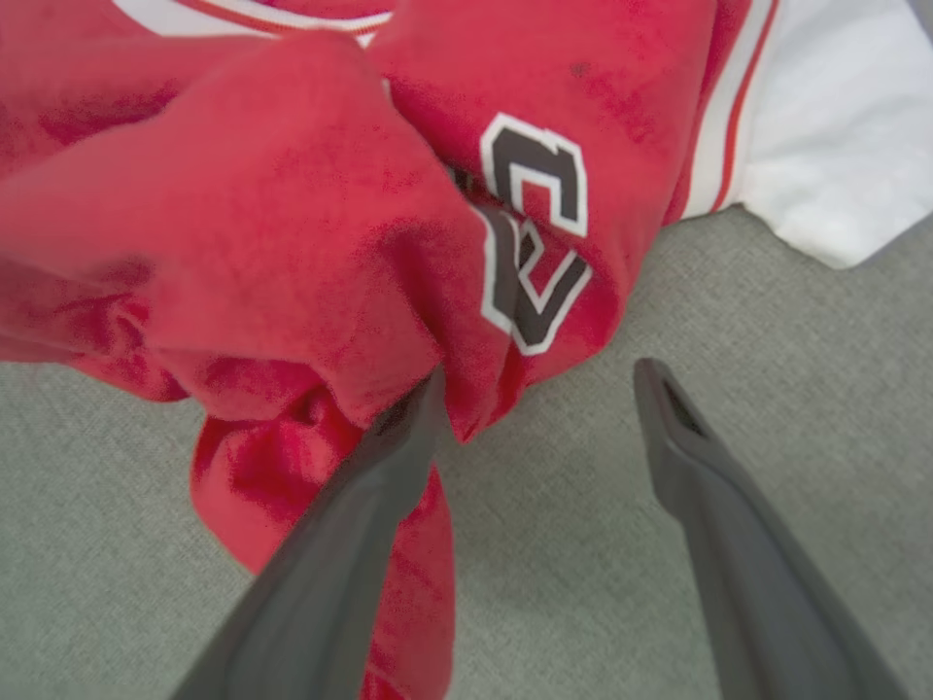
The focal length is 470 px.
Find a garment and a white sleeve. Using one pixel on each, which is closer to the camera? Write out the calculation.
Garment: pixel (257, 215), depth ≈ 6.9 cm
White sleeve: pixel (870, 149), depth ≈ 13.6 cm
Compare the depths: 6.9 < 13.6
Closer: garment
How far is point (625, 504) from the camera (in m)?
0.15
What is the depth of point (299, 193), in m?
0.07
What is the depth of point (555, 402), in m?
0.15
